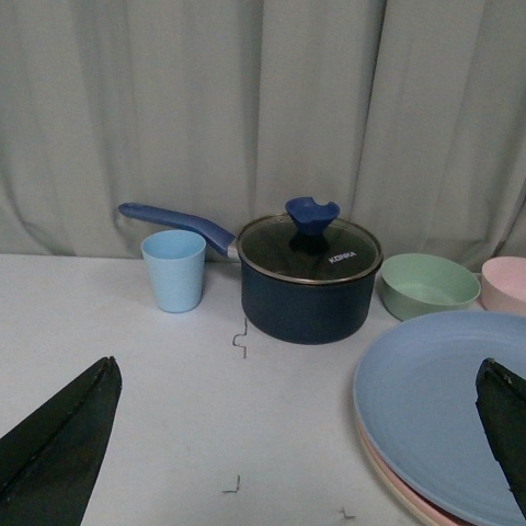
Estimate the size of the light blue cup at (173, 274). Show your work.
Physical span ~ 10.3 cm
Opposite edges: (173, 230), (173, 312)
Span in pixels = 312 - 230 = 82 px
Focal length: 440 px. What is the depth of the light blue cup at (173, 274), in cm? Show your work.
Distance from the camera = focal length * physical span / span in pixels = 440 * 10.3 / 82 = 55.3 cm
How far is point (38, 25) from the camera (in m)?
0.458
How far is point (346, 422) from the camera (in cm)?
40.3
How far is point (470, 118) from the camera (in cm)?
51.4
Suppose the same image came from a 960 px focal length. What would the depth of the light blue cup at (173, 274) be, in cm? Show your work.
Distance from the camera = focal length * physical span / span in pixels = 960 * 10.3 / 82 = 120.6 cm
